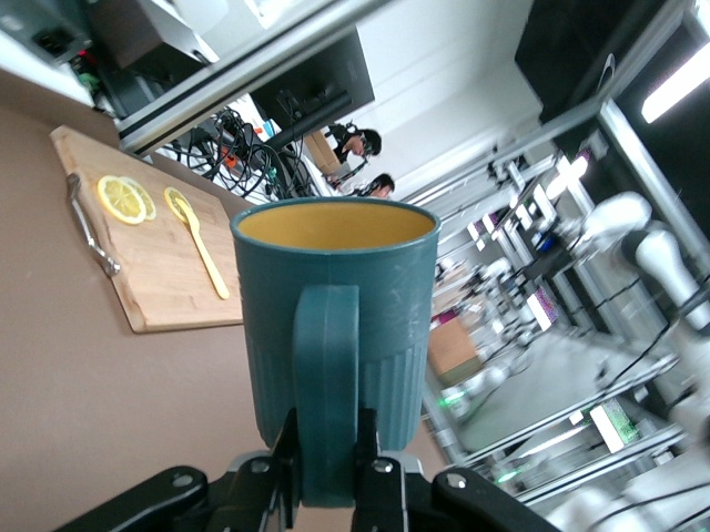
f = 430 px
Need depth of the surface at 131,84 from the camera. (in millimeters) 613
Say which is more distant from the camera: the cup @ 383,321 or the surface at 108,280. surface at 108,280
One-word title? Mug
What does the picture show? A black gripper holds a teal mug by its handle near a wooden board with lemon slices and a yellow spoon, with a busy robotics lab in the background.
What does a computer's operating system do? It manages the computer's hardware and lets other programs run.
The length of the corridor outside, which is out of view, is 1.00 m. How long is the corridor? 1.00 m
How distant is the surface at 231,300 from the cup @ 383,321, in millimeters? 509
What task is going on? A gripper is grasping a mug by its handle.
